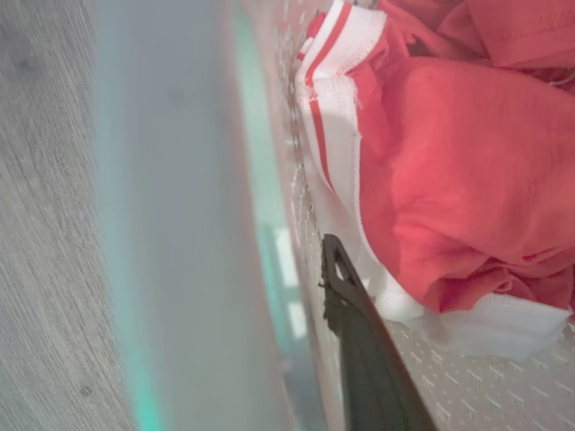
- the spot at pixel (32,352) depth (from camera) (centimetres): 26
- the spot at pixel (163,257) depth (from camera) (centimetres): 23
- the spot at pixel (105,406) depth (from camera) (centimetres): 27
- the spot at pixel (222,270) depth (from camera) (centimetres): 23
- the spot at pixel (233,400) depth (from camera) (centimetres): 26
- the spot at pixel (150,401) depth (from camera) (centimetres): 26
